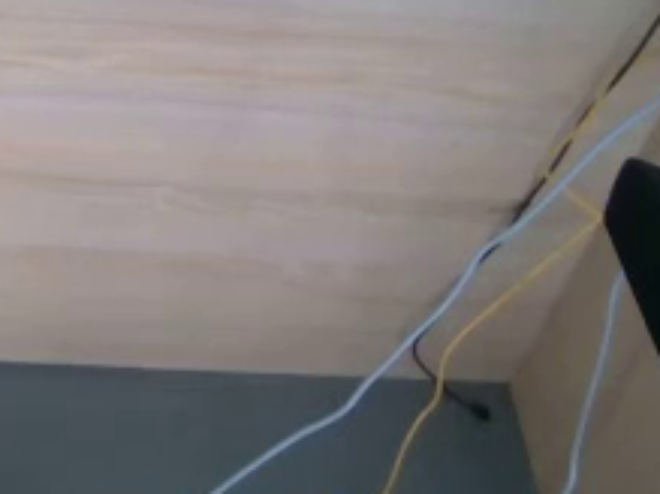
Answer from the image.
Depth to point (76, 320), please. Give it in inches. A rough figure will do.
It's about 46 inches away.

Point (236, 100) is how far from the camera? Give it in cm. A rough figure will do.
Maybe 95 centimeters.

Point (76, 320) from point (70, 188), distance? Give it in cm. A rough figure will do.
Roughly 22 centimeters.

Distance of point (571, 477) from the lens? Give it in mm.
About 1189 millimeters.

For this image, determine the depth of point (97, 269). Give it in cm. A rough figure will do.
I'd estimate 110 centimeters.

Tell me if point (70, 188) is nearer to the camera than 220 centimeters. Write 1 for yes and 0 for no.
1

